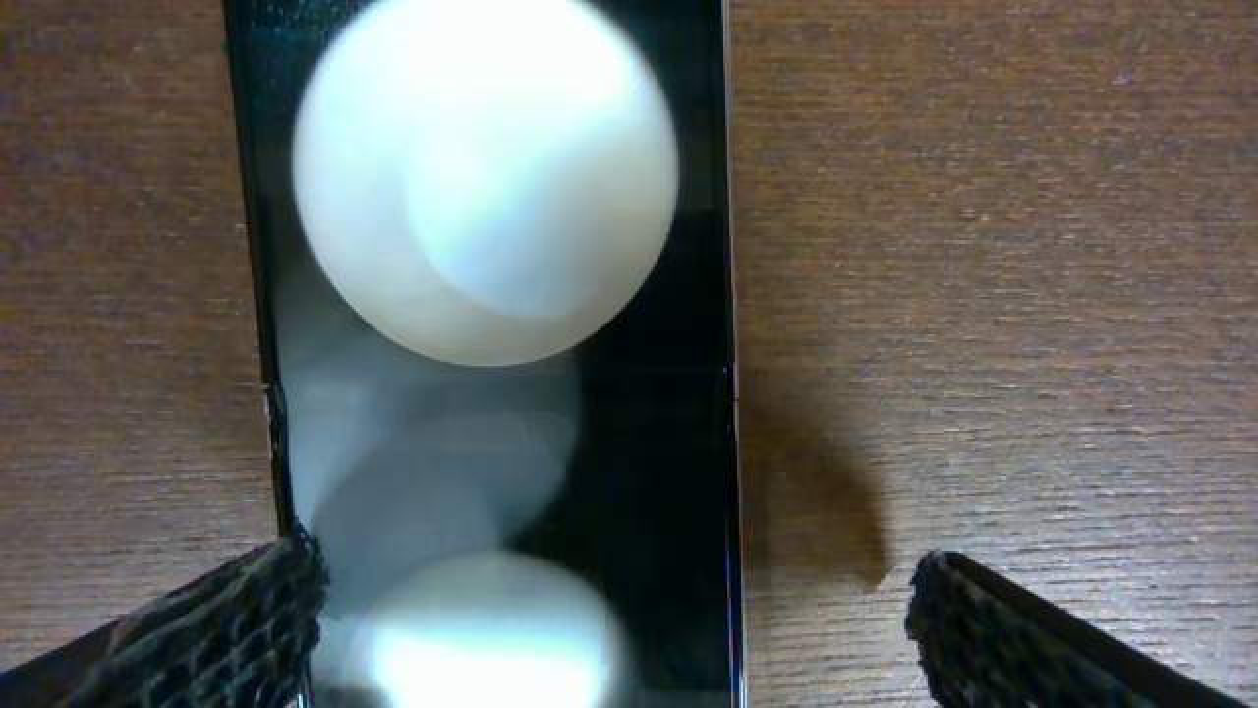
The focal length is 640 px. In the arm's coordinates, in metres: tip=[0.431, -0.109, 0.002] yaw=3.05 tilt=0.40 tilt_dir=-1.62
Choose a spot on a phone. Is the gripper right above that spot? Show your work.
Phone: pixel (531, 480)
Going straight down, the gripper lands at: (625, 558)
Gap right in the picture ~ -0.015 m
Gap up in the picture ~ 0.013 m
Picture right, in the arm's axes = (cos(yaw), sin(yaw)) = (cos(3.05), sin(3.05)) = (-0.996, 0.091)
Picture up, in the arm's axes = (-sin(yaw), cos(yaw)) = (-0.091, -0.996)
Move = gap right * picture right + gap up * picture up = -0.015 * (-0.996, 0.091) + 0.013 * (-0.091, -0.996) = (0.014, -0.014) m
Goal = tip + move = (0.431, -0.109) + (0.014, -0.014) = (0.445, -0.123) m
Distance to move = sqrt(0.014**2 + (-0.014)**2) = 0.01980 m
Lined up (within 0.02 m)? 0.01980 < 0.02, so yes
